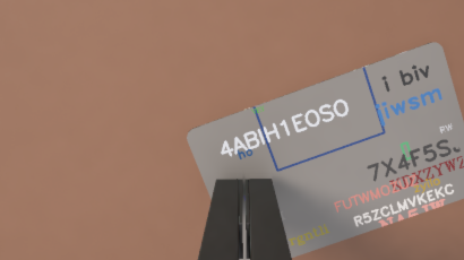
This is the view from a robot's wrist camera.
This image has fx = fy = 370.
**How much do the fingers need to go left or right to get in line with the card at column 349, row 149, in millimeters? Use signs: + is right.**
+34

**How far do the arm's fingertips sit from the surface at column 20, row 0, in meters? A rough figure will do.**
0.09

